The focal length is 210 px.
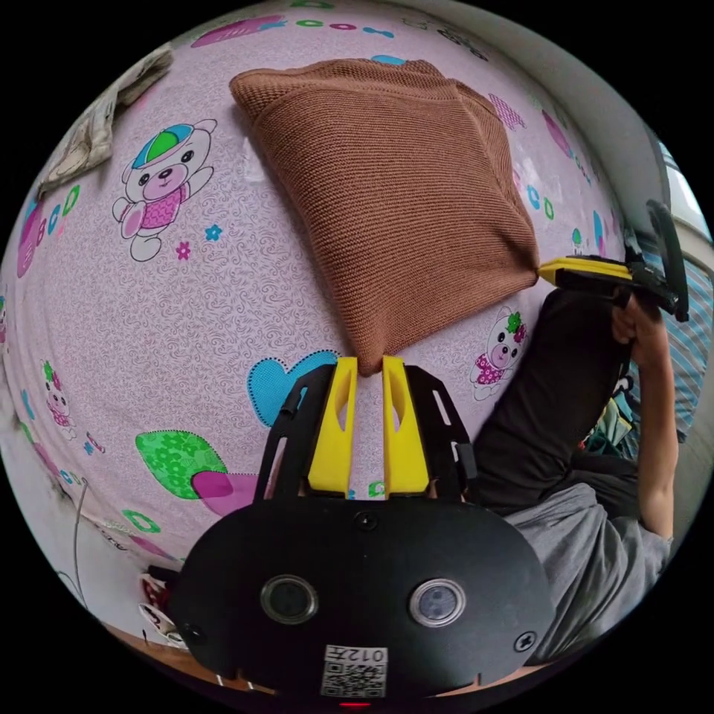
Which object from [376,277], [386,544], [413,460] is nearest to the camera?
[386,544]

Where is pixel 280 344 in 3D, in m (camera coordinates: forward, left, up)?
(0.133, 0.052, 0.012)

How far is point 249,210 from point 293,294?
0.061m

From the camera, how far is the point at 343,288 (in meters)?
0.114

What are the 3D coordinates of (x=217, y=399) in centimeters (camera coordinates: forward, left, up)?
(13.1, 10.3, -2.6)

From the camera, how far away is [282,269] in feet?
0.382

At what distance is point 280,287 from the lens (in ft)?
0.395

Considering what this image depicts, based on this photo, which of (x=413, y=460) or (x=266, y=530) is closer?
(x=266, y=530)

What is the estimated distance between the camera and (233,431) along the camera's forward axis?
0.143 metres

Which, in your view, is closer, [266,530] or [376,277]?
[266,530]

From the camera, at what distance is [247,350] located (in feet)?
0.419

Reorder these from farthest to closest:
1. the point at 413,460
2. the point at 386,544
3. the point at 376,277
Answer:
the point at 376,277, the point at 413,460, the point at 386,544

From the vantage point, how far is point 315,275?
124mm

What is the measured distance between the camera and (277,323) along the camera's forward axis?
0.128 metres

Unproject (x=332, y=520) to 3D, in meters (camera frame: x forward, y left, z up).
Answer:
(0.047, 0.007, -0.042)

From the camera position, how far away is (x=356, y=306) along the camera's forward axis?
11.8 cm

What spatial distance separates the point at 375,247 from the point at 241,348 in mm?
105

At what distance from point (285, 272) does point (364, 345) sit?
0.067 metres

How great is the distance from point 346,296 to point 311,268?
0.031m

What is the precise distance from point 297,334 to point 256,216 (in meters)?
0.080

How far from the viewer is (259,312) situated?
0.122 metres

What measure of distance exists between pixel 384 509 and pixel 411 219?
137 mm
